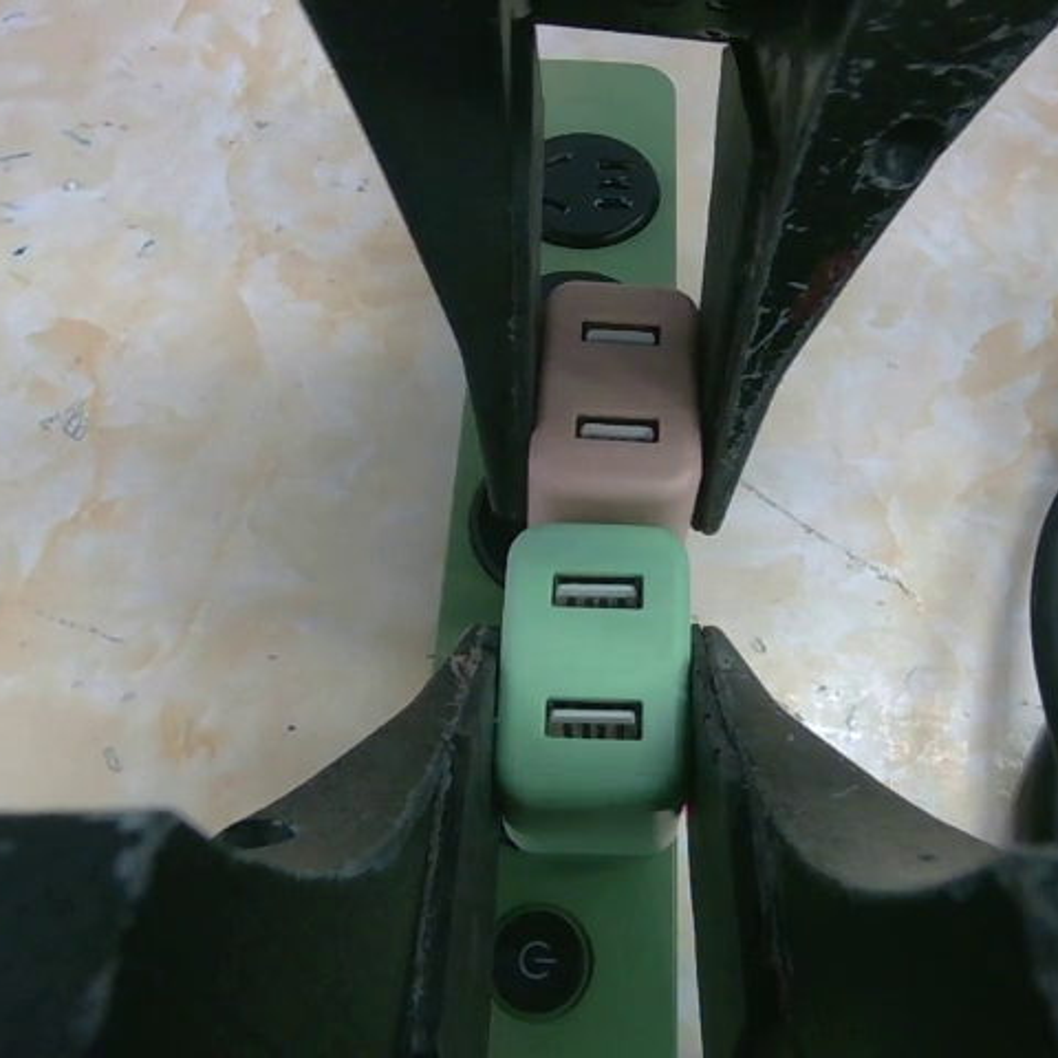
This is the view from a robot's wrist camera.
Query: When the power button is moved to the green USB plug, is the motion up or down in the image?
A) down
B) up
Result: B) up
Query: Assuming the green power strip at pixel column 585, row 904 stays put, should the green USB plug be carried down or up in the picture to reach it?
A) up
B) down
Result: B) down
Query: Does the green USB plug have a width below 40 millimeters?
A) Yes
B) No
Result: A) Yes
